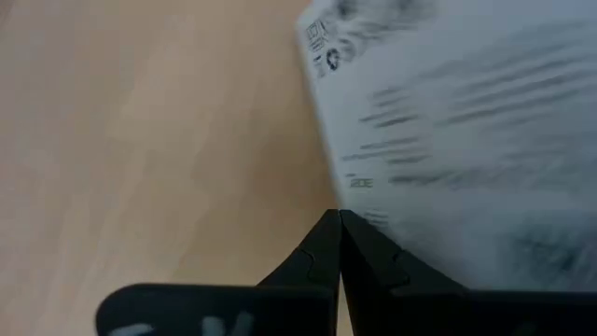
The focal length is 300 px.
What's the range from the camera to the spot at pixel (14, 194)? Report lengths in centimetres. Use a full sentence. Seen from the camera, the spot at pixel (14, 194) lies at a depth of 10.5 cm.
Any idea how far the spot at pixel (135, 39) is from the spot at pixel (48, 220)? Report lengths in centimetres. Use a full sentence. The spot at pixel (135, 39) and the spot at pixel (48, 220) sit about 7.1 cm from each other.
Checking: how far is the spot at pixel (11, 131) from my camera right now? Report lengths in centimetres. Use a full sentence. The camera is separated from the spot at pixel (11, 131) by 10.4 cm.
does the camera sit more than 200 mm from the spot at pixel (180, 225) no
